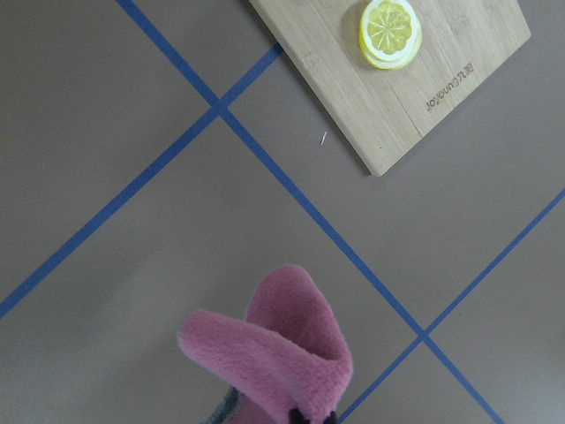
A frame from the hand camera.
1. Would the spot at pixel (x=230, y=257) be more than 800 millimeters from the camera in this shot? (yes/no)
No
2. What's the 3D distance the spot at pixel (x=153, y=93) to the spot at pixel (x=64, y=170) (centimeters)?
I'd say 10.2 centimeters.
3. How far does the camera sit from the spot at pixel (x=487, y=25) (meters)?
It's 0.438 meters away.
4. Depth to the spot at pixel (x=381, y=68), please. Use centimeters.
It's 39.4 centimeters away.
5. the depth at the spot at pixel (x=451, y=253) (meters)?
Maybe 0.521 meters.
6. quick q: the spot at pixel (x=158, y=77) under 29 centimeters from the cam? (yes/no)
No
